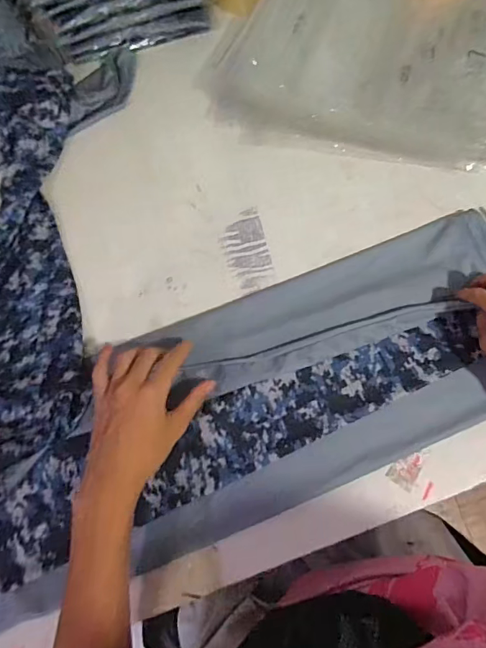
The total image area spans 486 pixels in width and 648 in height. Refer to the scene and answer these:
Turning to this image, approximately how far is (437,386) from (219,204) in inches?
13.77

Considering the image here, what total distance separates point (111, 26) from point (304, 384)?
1.946 feet

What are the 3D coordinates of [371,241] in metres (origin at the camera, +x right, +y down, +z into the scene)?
(0.161, -0.104, 0.532)

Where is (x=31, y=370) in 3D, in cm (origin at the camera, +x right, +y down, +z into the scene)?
(-24.0, 5.0, 53.6)

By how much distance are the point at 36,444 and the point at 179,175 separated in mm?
369

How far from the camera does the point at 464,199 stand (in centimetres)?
53.6

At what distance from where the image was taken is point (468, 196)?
536 millimetres

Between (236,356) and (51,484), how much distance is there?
8.93 inches

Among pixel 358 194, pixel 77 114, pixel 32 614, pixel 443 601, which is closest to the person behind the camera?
pixel 443 601

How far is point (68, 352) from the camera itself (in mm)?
522

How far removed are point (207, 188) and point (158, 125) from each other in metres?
0.137

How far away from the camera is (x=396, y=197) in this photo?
1.788 ft

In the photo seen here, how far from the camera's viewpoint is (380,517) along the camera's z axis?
445mm

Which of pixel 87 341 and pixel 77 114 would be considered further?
pixel 77 114

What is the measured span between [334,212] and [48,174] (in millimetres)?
397

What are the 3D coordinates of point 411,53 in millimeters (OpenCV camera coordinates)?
(234, -376, 557)

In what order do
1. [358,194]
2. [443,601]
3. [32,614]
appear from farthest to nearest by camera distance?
[358,194] → [32,614] → [443,601]

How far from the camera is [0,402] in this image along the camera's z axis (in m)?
0.520

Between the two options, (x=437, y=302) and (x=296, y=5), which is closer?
(x=437, y=302)

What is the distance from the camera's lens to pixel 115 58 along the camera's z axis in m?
0.668

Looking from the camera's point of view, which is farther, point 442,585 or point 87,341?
point 87,341

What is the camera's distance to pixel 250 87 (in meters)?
0.567

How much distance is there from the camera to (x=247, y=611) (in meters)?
0.484
